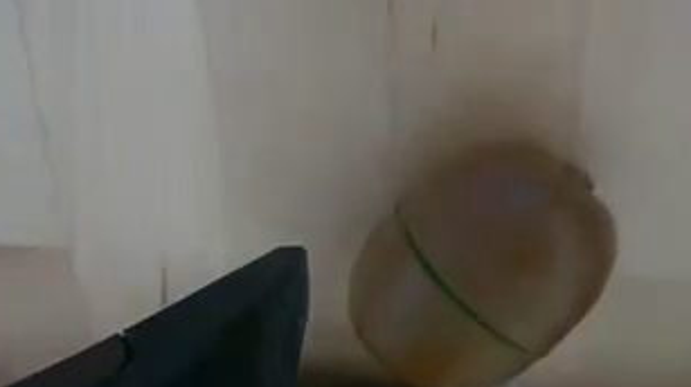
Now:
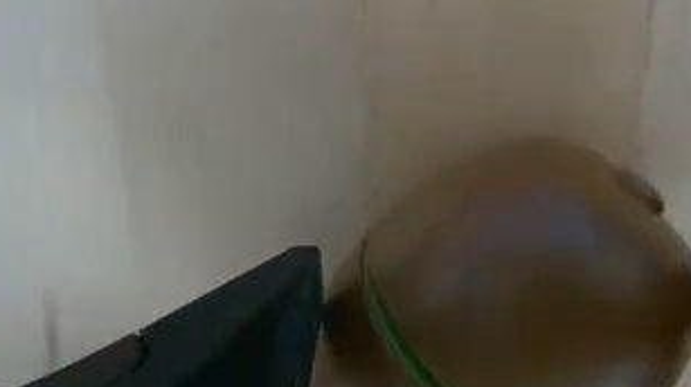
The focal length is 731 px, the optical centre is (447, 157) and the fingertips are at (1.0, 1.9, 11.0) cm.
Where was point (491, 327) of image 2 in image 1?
[481, 270]
